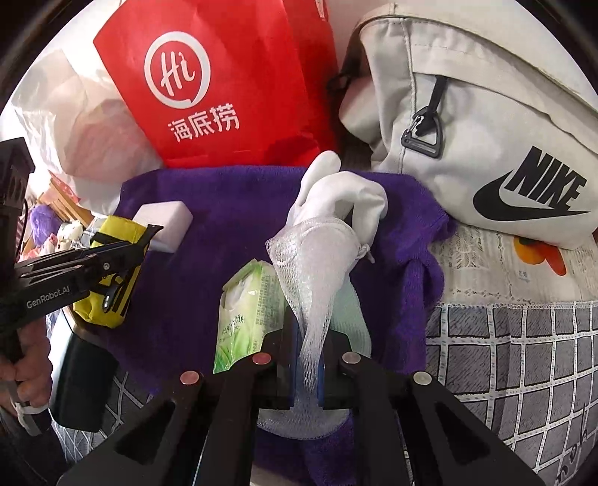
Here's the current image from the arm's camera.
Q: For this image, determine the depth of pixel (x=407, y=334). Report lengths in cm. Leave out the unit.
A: 11
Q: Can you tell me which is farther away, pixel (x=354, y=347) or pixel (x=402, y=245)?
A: pixel (x=402, y=245)
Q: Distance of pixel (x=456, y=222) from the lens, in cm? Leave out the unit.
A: 17
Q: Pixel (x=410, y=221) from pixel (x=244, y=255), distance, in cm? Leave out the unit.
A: 13
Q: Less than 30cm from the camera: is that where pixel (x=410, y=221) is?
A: Yep.
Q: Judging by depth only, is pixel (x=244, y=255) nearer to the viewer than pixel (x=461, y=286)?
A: Nope.
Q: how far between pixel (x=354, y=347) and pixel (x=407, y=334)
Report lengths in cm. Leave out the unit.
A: 3
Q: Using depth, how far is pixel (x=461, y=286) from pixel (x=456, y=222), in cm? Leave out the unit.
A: 6
